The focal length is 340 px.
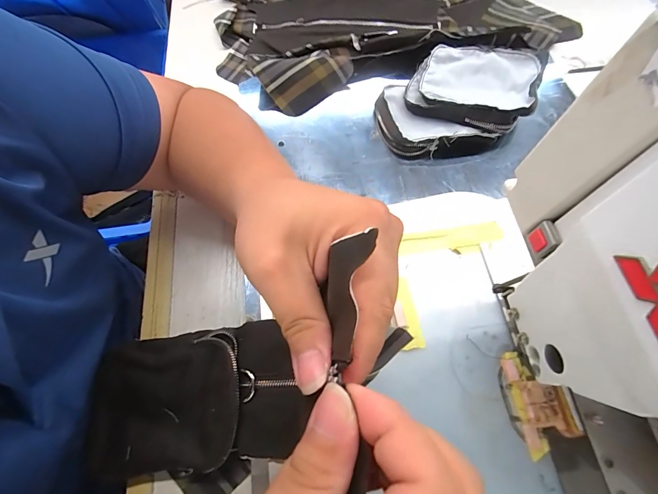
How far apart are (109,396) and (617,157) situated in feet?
1.362

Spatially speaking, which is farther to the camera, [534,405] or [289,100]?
[289,100]

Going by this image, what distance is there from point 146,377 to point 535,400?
0.345 meters

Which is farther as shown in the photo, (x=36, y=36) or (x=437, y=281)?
(x=437, y=281)

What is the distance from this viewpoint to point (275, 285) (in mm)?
158

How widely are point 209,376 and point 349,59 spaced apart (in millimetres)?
431

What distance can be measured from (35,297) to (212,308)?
150 mm

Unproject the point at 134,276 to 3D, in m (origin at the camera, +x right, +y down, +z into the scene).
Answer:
(-0.259, 0.040, 0.447)

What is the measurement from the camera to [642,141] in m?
0.147

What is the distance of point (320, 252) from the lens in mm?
159

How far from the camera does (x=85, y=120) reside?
255mm

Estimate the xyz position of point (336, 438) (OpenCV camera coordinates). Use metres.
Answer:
(0.003, 0.068, 0.119)

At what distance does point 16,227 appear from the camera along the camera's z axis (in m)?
0.231

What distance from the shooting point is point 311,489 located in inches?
4.39

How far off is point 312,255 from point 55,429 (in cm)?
25.7

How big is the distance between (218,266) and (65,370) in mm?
163

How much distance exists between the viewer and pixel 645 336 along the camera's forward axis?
14.3 centimetres

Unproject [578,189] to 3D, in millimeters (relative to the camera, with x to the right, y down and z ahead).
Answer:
(138, -32, 185)

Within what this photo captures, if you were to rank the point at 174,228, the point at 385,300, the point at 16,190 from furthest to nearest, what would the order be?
1. the point at 174,228
2. the point at 16,190
3. the point at 385,300

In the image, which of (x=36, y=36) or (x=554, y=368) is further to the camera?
(x=36, y=36)

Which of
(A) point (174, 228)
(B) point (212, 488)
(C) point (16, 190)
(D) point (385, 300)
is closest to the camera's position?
(D) point (385, 300)

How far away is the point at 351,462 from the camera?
117 millimetres

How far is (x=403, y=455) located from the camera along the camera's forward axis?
0.105 metres
